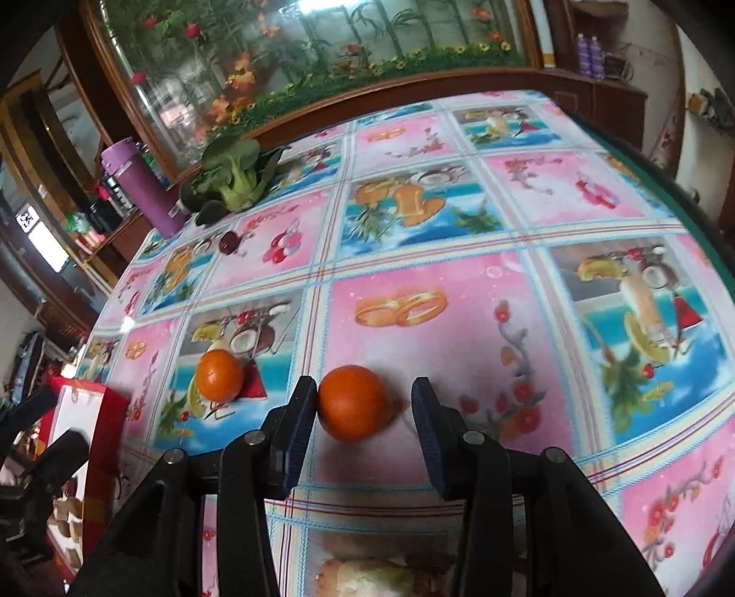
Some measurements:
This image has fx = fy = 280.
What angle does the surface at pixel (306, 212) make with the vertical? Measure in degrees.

90

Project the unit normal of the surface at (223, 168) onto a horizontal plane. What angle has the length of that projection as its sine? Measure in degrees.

61

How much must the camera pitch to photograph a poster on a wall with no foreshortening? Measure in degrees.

47

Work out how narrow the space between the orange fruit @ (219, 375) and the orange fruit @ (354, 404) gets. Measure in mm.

66

